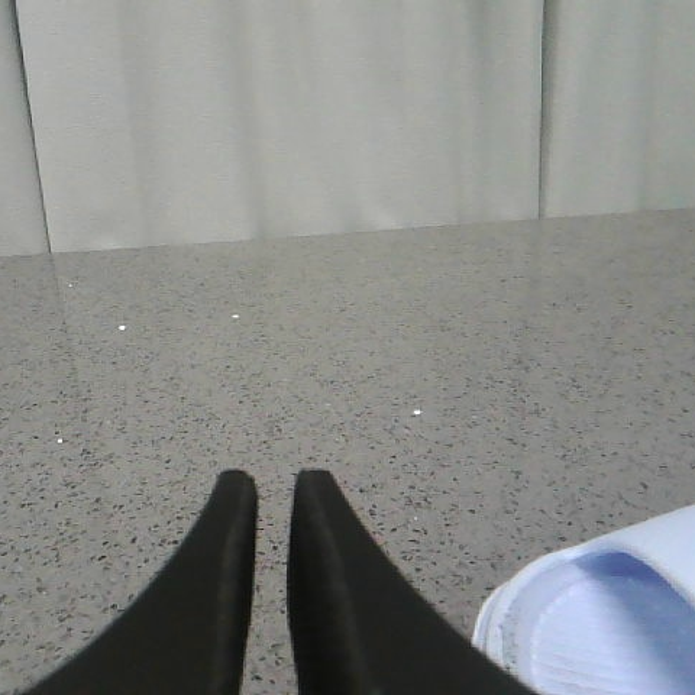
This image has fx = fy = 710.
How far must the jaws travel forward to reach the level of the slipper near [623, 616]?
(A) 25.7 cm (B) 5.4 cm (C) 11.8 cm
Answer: B
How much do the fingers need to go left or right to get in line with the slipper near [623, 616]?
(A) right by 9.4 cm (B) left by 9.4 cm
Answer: A
